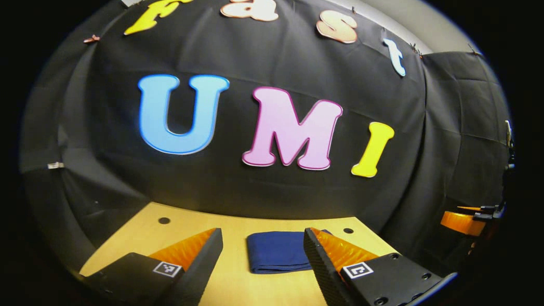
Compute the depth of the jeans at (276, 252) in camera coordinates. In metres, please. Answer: 0.505
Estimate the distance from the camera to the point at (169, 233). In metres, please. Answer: 0.493
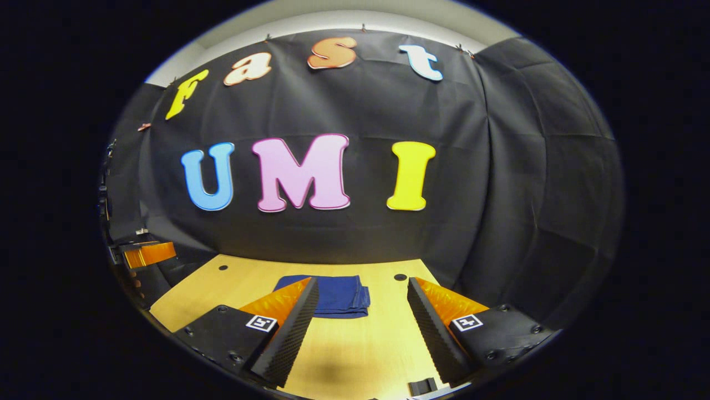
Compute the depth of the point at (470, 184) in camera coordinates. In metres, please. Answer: 0.660
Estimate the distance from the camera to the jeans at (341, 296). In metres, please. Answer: 0.528
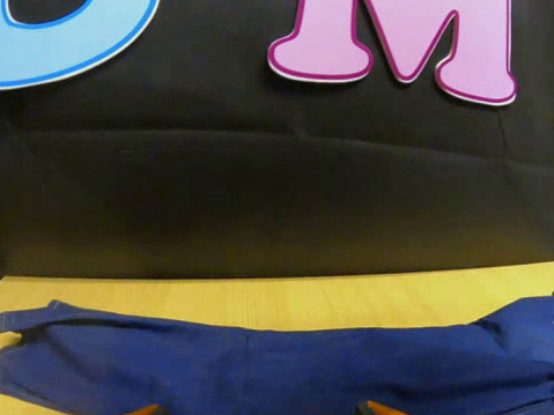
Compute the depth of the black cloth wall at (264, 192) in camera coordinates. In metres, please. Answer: 0.453
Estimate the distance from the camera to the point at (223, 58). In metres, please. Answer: 0.359
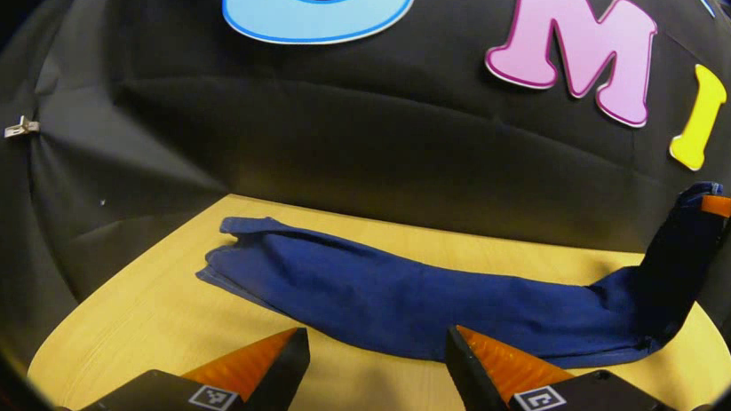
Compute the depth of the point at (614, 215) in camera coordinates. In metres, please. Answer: 0.426
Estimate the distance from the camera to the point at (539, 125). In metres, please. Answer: 0.362
